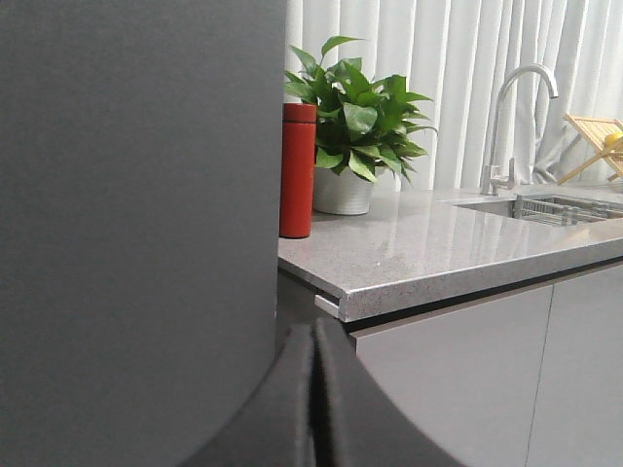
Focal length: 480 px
The camera sees the spot at 548,352 at a depth of 93.6 cm.
The image puts the spot at 442,390 at a depth of 76.7 cm.
Checking the spot at 347,101 against the spot at 540,53, the farther from the camera turns out to be the spot at 540,53.
